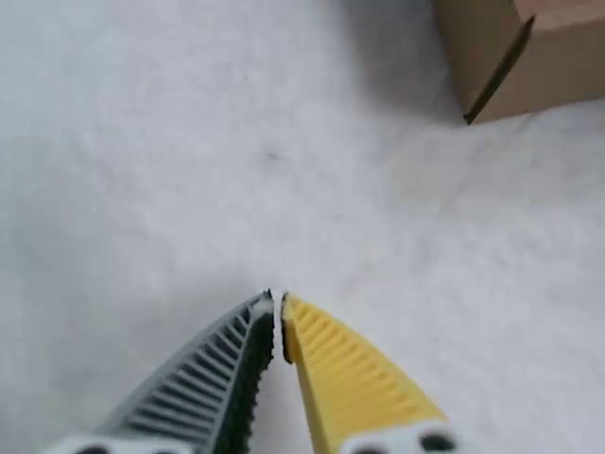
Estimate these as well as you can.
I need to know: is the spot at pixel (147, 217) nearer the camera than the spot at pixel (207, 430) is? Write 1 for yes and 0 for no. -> 0
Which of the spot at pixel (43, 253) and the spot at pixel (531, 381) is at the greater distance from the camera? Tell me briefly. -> The spot at pixel (43, 253), it's more distant.
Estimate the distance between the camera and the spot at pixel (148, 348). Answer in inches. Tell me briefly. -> Approximately 6.5 inches.
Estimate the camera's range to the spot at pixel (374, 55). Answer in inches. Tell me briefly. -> Estimated at 7.0 inches.
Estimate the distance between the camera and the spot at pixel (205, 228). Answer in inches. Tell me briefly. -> About 6.8 inches from the camera.
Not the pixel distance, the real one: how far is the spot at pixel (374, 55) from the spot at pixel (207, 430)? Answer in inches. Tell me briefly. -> 6.1 inches
